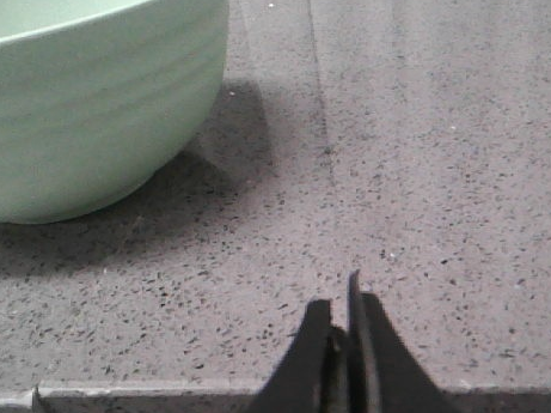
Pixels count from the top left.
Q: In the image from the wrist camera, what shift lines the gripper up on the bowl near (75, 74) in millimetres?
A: 90 mm to the left and 34 mm up to line up with the bowl.
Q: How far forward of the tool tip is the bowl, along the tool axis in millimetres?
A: Roughly 101 mm ahead of the tips.
